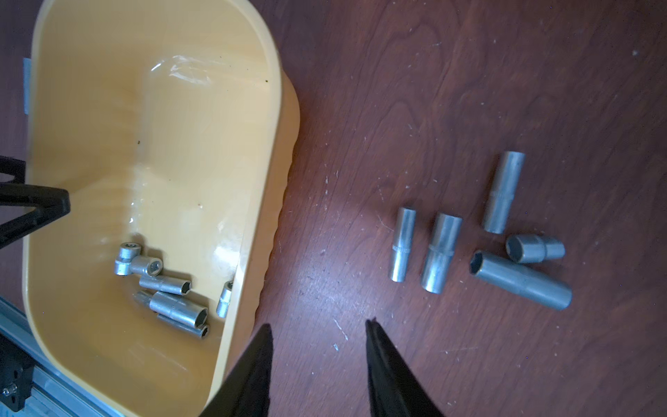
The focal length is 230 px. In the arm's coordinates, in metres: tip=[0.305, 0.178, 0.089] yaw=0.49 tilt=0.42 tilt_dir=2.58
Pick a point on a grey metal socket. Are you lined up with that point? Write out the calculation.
Grey metal socket: at (526, 283)
Going straight down, the gripper lands at: (349, 268)
Error right in the picture ≈ 0.103 m
Error up in the picture ≈ 0.006 m (as if seen from straight overhead; perspective puts the point's pixel below the landing spot)
Picture right, in the arm's axes = (cos(yaw), sin(yaw)) = (cos(0.49), sin(0.49)) = (0.882, 0.471)
Picture up, in the arm's axes = (-sin(yaw), cos(yaw)) = (-0.471, 0.882)
Move = error right × picture right + error up × picture up = 0.103 × (0.882, 0.471) + 0.006 × (-0.471, 0.882) = (0.088, 0.054) m
Goal = tip + move = (0.305, 0.178) + (0.088, 0.054) = (0.393, 0.232) m
Length of the move = √(0.088² + 0.054²) = 0.103 m
Lined up (within 0.02 m)? 0.103 ≥ 0.02, so no
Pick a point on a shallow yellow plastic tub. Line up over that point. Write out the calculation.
Shallow yellow plastic tub: at (165, 106)
Going straight down, the gripper lands at: (349, 268)
Error right in the picture ≈ -0.150 m
Error up in the picture ≈ 0.114 m
Picture right, in the arm's axes = (cos(yaw), sin(yaw)) = (cos(0.49), sin(0.49)) = (0.882, 0.471)
Picture up, in the arm's axes = (-sin(yaw), cos(yaw)) = (-0.471, 0.882)
Move = error right × picture right + error up × picture up = -0.150 × (0.882, 0.471) + 0.114 × (-0.471, 0.882) = (-0.186, 0.030) m
Goal = tip + move = (0.305, 0.178) + (-0.186, 0.030) = (0.119, 0.208) m
Length of the move = √((-0.186)² + 0.030²) = 0.188 m
Lined up before the move (within 0.02 m)? 0.188 ≥ 0.02, so no
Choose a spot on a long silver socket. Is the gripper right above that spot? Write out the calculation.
Long silver socket: at (448, 223)
Going straight down, the gripper lands at: (349, 268)
Error right in the picture ≈ 0.061 m
Error up in the picture ≈ 0.036 m
Picture right, in the arm's axes = (cos(yaw), sin(yaw)) = (cos(0.49), sin(0.49)) = (0.882, 0.471)
Picture up, in the arm's axes = (-sin(yaw), cos(yaw)) = (-0.471, 0.882)
Move = error right × picture right + error up × picture up = 0.061 × (0.882, 0.471) + 0.036 × (-0.471, 0.882) = (0.037, 0.060) m
Goal = tip + move = (0.305, 0.178) + (0.037, 0.060) = (0.342, 0.238) m
Length of the move = √(0.037² + 0.060²) = 0.070 m
Lined up (within 0.02 m)? 0.070 ≥ 0.02, so no
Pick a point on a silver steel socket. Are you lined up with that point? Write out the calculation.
Silver steel socket: at (404, 230)
Going straight down, the gripper lands at: (349, 268)
Error right in the picture ≈ 0.037 m
Error up in the picture ≈ 0.030 m
Picture right, in the arm's axes = (cos(yaw), sin(yaw)) = (cos(0.49), sin(0.49)) = (0.882, 0.471)
Picture up, in the arm's axes = (-sin(yaw), cos(yaw)) = (-0.471, 0.882)
Move = error right × picture right + error up × picture up = 0.037 × (0.882, 0.471) + 0.030 × (-0.471, 0.882) = (0.019, 0.044) m
Goal = tip + move = (0.305, 0.178) + (0.019, 0.044) = (0.324, 0.222) m
Length of the move = √(0.019² + 0.044²) = 0.048 m
Lined up (within 0.02 m)? 0.048 ≥ 0.02, so no
